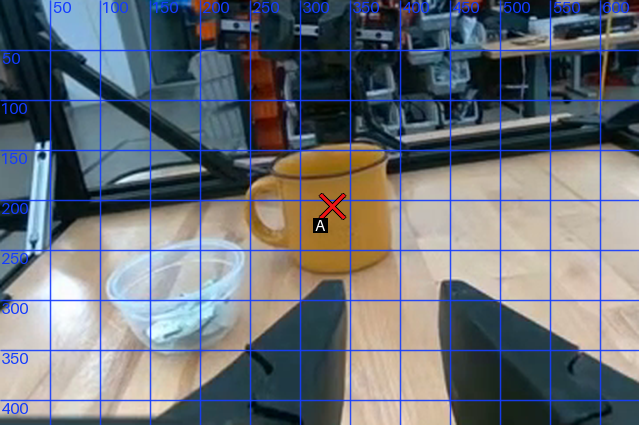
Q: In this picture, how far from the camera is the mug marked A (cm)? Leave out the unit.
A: 47.9
